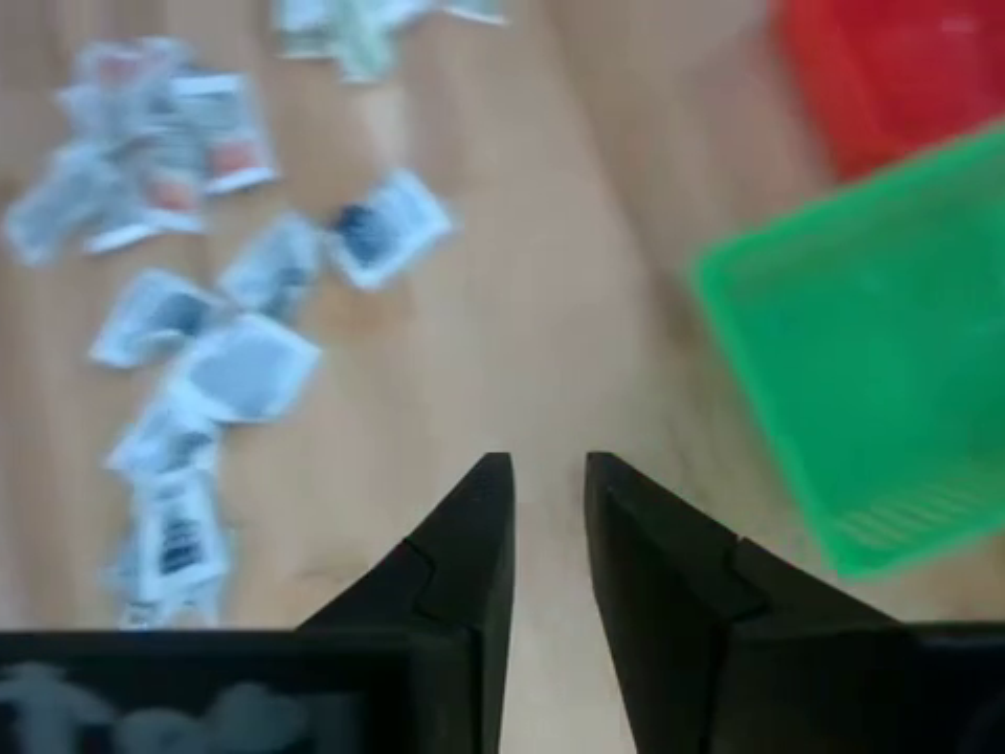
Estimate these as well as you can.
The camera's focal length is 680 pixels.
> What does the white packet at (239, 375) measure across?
Roughly 5 centimetres.
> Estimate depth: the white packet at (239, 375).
Estimated at 29 centimetres.
